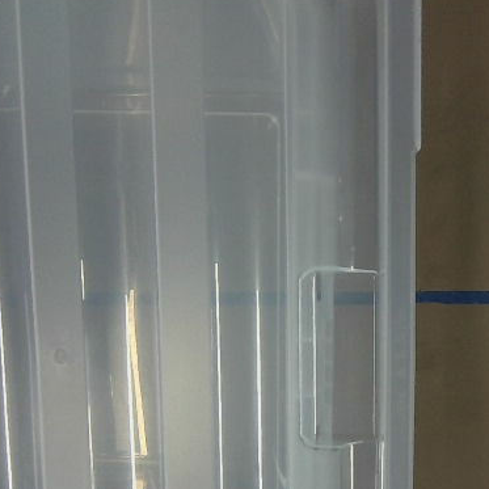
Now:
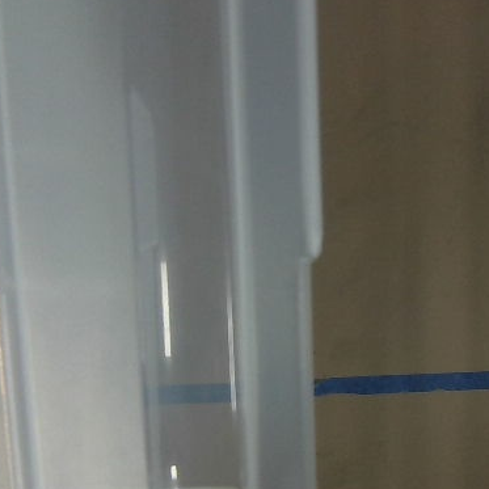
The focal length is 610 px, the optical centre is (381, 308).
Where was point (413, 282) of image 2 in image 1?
[483, 226]
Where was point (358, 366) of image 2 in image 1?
[443, 284]
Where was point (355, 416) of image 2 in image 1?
[440, 319]
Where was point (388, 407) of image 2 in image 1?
[463, 313]
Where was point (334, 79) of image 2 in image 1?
[433, 88]
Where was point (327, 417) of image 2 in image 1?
[420, 319]
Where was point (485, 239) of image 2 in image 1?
out of view
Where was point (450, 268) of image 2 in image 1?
out of view
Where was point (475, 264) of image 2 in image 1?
out of view
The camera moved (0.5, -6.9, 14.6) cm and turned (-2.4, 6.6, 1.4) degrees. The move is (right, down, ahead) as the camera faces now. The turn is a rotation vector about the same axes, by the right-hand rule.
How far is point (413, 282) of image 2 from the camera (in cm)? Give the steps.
Same point in image 1: (483, 226)
Lens distortion: small
Without the rotation = (483, 226) rotated by (2.4, -6.6, -1.4) degrees = (410, 199)
Shift in y = 199 - 282 = -83 px
Pixels from centre = 199 - 308 = -109 px
Depth = (focal length * move down - pixels from centre * move ahead) / shift = (610 * (-6.9) - (-109) * 14.6) / (-83) = (-4209 - (-1591.4)) / (-83) = -2617.6 / (-83) = 31.5 cm
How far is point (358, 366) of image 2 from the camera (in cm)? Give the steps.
Same point in image 1: (443, 284)
Lens distortion: small
Without the rotation = (443, 284) rotated by (2.4, -6.6, -1.4) degrees = (372, 258)
Shift in y = 258 - 366 = -108 px
Pixels from centre = 258 - 308 = -50 px
Depth = (focal length * move down - pixels from centre * move ahead) / shift = (610 * (-6.9) - (-50) * 14.6) / (-108) = (-4209 - (-730)) / (-108) = -3479 / (-108) = 32.2 cm
